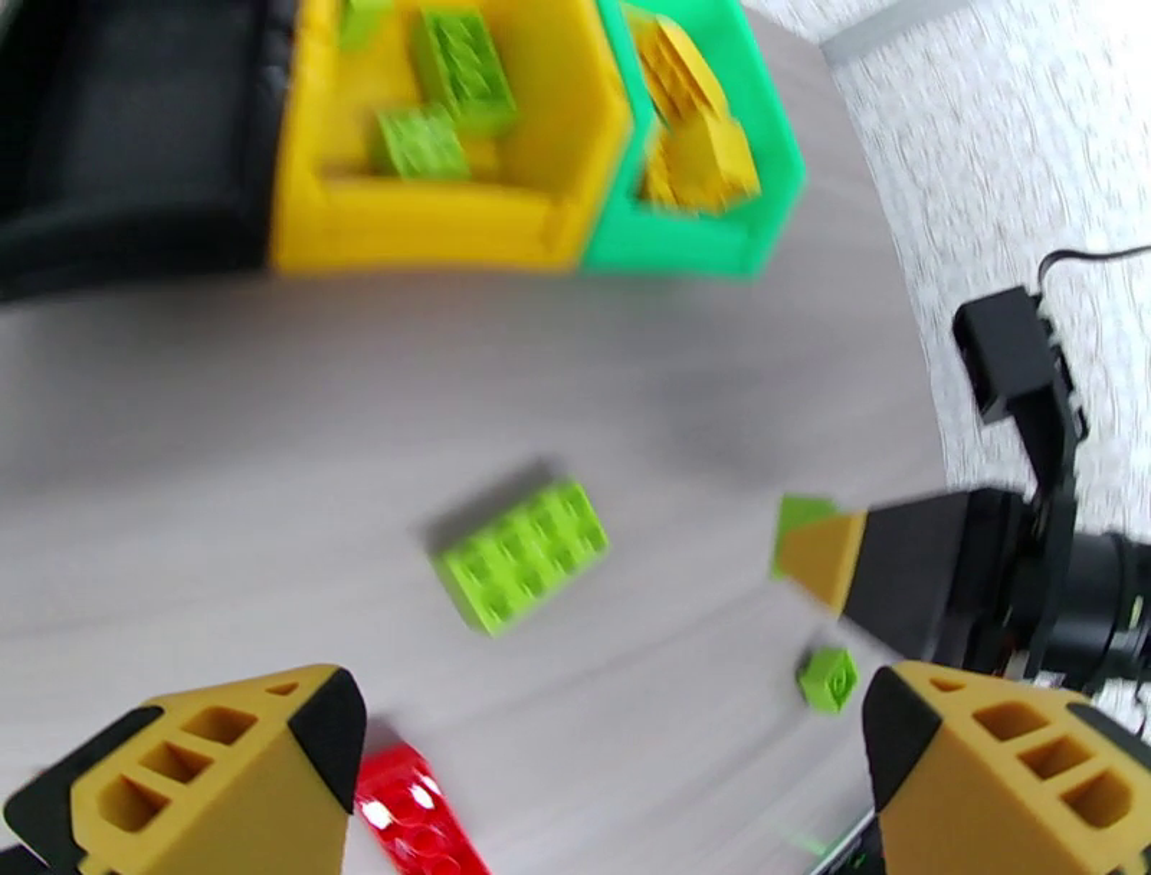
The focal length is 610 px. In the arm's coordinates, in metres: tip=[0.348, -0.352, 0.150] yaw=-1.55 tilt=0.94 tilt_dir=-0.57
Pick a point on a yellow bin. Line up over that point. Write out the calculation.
Yellow bin: at (417, 230)
Where the gripper would land: (361, 638)
Gap right in the picture ~ -0.006 m, ignoring height (the point only appears right of the landing spot because of the viewpoint)
Gap up in the picture ~ 0.134 m
Picture right, in the arm's axes = (cos(yaw), sin(yaw)) = (cos(-1.55), sin(-1.55)) = (0.021, -1.000)
Picture up, in the arm's axes = (-sin(yaw), cos(yaw)) = (1.000, 0.021)
Move = gap right * picture right + gap up * picture up = -0.006 * (0.021, -1.000) + 0.134 * (1.000, 0.021) = (0.134, 0.009) m
New position = tip + move = (0.348, -0.352) + (0.134, 0.009) = (0.482, -0.343) m
Length of the move = sqrt(0.134**2 + 0.009**2) = 0.134 m
Lined up before the move (within 0.02 m)? 0.134 >= 0.02, so no
